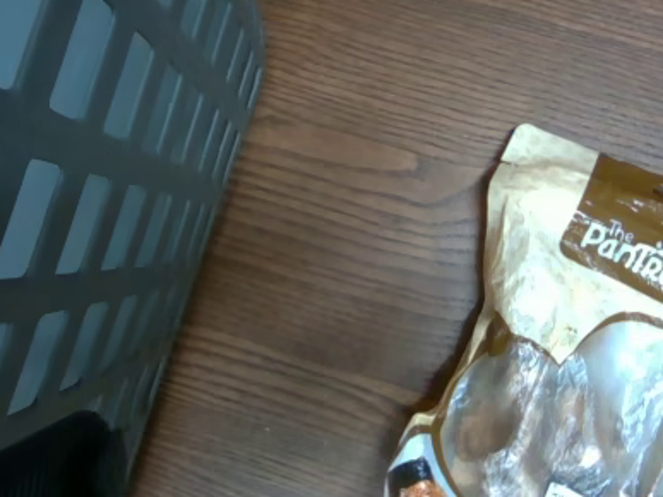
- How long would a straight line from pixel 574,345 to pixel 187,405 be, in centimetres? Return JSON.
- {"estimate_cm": 20.6}
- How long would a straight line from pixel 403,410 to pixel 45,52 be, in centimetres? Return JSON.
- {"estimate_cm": 23.7}
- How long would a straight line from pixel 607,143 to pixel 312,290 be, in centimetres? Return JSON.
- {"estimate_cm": 17.8}
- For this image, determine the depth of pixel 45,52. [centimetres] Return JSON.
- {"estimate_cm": 12.8}
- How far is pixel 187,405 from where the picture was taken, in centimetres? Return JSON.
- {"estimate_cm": 31.3}
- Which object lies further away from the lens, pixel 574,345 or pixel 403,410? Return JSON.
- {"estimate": "pixel 403,410"}
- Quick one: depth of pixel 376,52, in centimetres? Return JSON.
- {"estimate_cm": 30.5}
